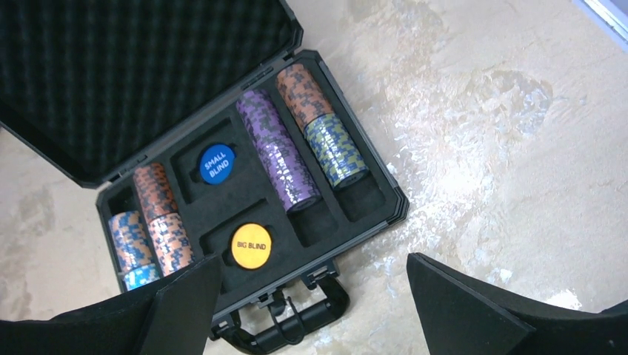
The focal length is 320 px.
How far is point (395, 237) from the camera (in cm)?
33.9
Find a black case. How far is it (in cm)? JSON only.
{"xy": [121, 94], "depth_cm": 36.9}
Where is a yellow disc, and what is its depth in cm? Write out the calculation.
Pixel: (252, 244)
Endpoints: (251, 223), (251, 268)
Span in pixels = 268 - 223 = 45 px
Physical span ≈ 4.8 cm
Depth = focal length · physical span / span in pixels = 320 · 4.8 / 45 = 34.1 cm
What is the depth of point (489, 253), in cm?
31.0
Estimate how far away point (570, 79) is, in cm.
31.4
